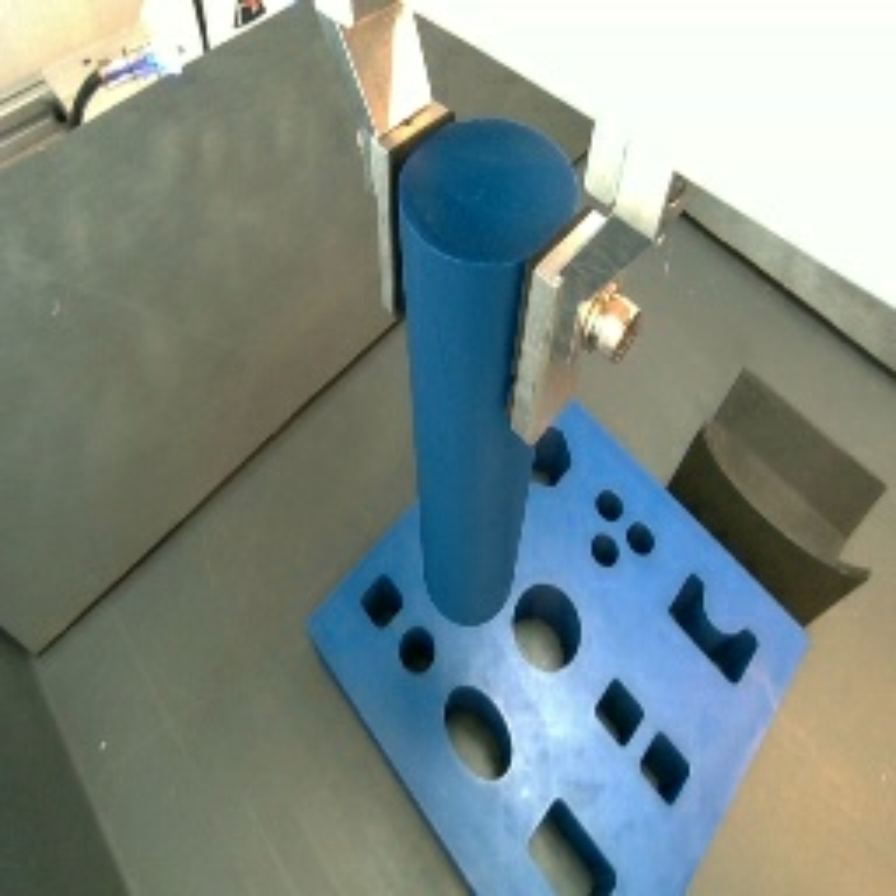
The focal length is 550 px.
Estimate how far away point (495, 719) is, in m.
0.341
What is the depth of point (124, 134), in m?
0.366
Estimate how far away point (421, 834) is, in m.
0.342
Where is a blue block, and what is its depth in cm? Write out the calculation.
Pixel: (631, 754)
Endpoints: (427, 819), (710, 537)
Span in pixels = sqrt((710 - 427)^2 + (819 - 537)^2) = 400 px
Physical span ≈ 23.0 cm
Distance = focal length * physical span / span in pixels = 550 * 23.0 / 400 = 31.6 cm
